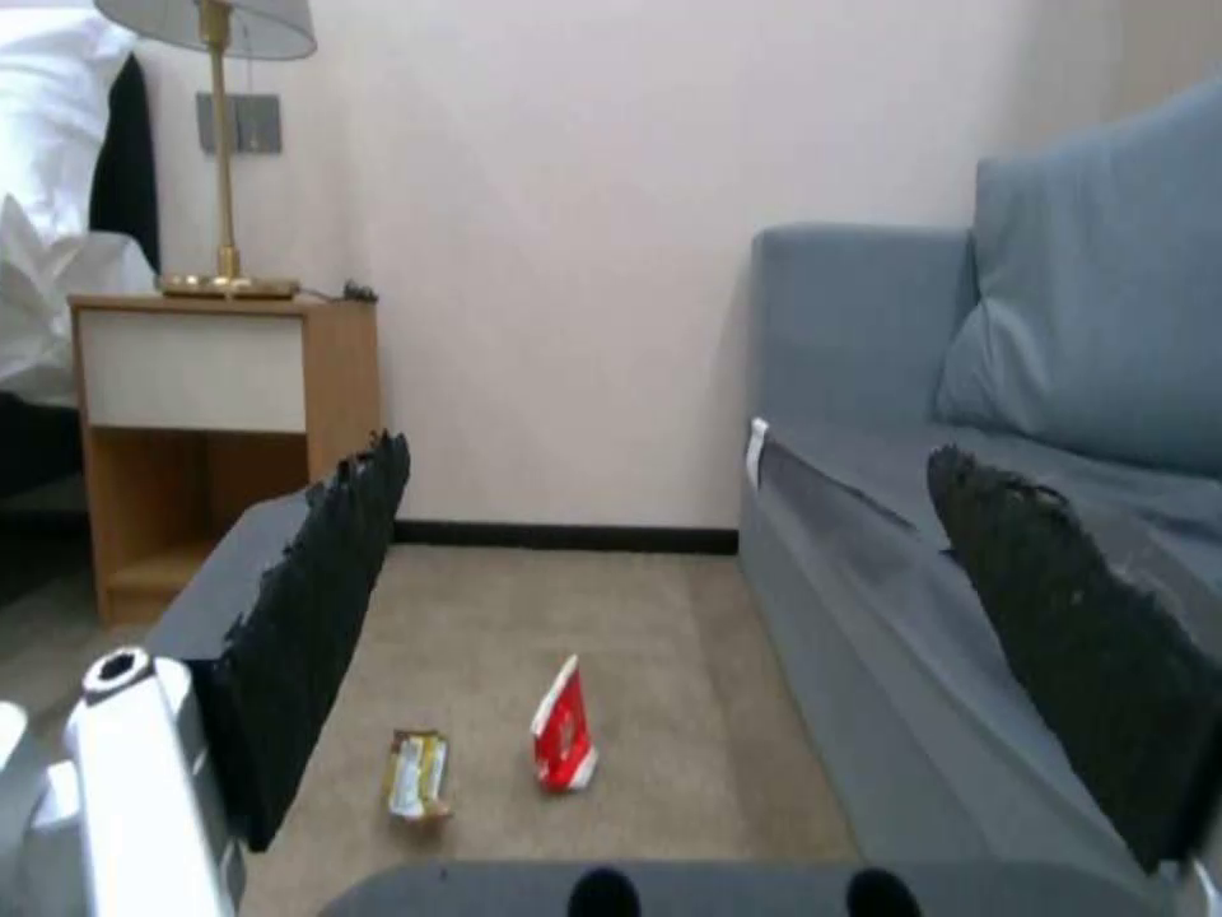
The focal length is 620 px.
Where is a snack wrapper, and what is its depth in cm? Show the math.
Position in the image: (419, 776)
Opposite edges: (387, 776), (444, 776)
Size in pixels = 444 - 387 = 57 px
Real size ≈ 7.0 cm
Depth = focal length · real size / size in pixels = 620 · 7.0 / 57 = 76.1 cm
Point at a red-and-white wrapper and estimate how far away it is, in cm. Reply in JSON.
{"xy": [563, 730], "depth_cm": 80.9}
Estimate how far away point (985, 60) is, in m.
1.337
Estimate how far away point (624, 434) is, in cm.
145.4
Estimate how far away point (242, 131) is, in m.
1.356
